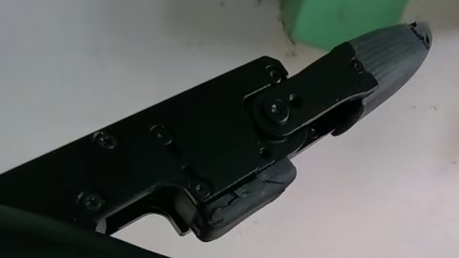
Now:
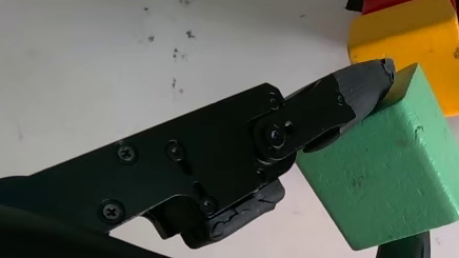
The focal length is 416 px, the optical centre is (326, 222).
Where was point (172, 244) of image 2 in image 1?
out of view
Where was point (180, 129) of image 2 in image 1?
on the gripper
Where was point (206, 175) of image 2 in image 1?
on the gripper
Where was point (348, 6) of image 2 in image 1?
out of view
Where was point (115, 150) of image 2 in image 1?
on the gripper
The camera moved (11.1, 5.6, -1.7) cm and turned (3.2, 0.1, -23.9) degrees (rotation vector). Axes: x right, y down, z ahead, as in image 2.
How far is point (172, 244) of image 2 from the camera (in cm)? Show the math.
Same point in image 1: out of view, so can't triangulate
Estimated depth: about 44.6 cm
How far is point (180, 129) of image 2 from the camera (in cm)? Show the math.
Same point in image 1: it moves with the camera, so can't triangulate
Estimated depth: about 8.3 cm
